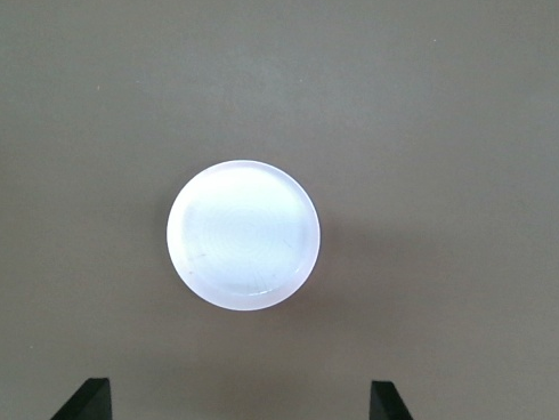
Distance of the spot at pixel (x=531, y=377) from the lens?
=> The depth is 57.0 cm.
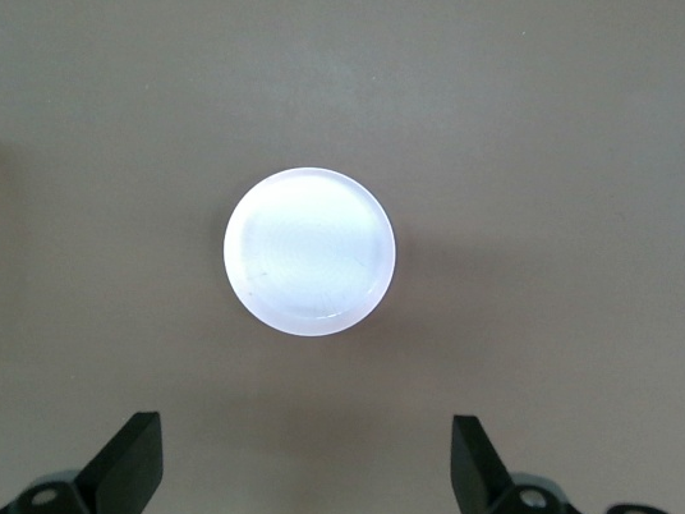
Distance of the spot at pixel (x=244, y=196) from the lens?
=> The depth is 54.1 cm.
